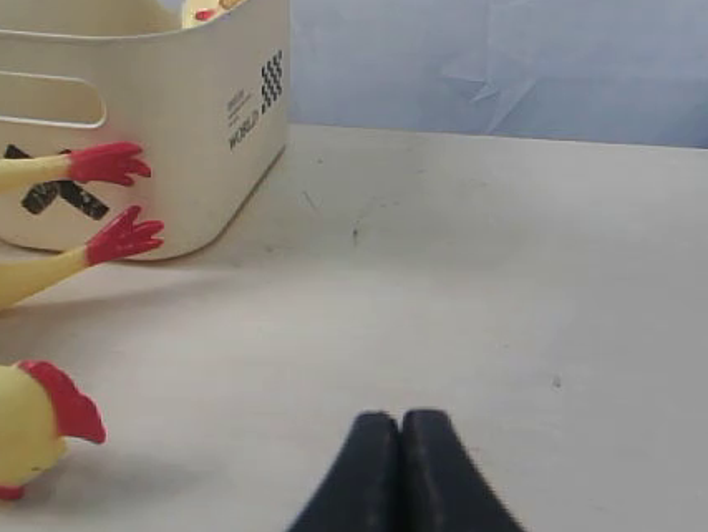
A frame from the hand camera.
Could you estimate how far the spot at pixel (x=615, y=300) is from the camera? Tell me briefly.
I'd say 46.2 cm.

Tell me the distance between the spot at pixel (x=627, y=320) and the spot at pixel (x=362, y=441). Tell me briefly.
My estimate is 37.2 cm.

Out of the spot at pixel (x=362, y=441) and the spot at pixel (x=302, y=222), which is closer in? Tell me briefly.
The spot at pixel (x=362, y=441), I think.

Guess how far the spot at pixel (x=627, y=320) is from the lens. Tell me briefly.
It's about 44.5 cm away.

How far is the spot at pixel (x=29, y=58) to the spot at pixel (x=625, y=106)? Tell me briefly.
Just about 49.7 cm.

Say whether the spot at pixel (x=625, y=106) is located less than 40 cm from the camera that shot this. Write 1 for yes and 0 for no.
0

